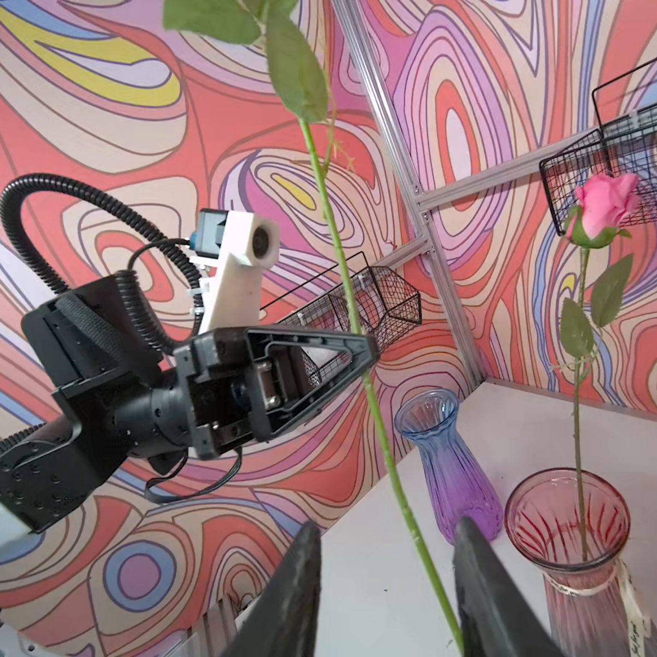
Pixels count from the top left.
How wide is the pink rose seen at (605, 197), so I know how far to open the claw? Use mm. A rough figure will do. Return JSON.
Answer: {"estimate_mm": 52}
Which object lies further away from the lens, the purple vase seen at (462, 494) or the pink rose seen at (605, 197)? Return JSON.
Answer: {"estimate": "purple vase"}
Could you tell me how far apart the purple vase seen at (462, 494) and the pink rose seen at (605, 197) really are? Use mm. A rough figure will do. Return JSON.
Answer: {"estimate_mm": 412}
